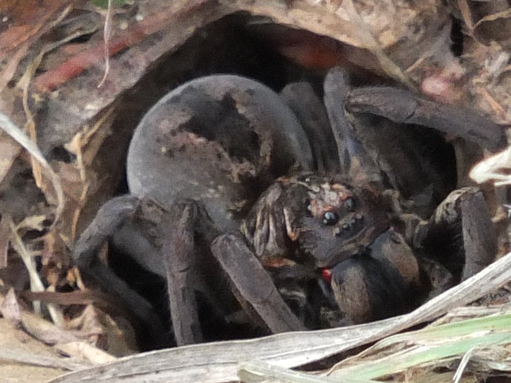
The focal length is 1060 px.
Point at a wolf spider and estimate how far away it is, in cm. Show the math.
Position in the image: (293, 203)
Edges: (82, 234), (480, 194)
Size in the image = sqrt((480 - 82)^2 + (234 - 194)^2) = 400 px
Real size ≈ 3.4 cm
Distance = focal length * real size / size in the image = 1060 * 3.4 / 400 = 9.0 cm
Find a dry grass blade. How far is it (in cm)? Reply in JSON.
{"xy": [35, 276], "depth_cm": 9.1}
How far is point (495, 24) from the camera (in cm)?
8.7
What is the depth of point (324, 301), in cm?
8.8
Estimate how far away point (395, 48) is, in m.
0.090
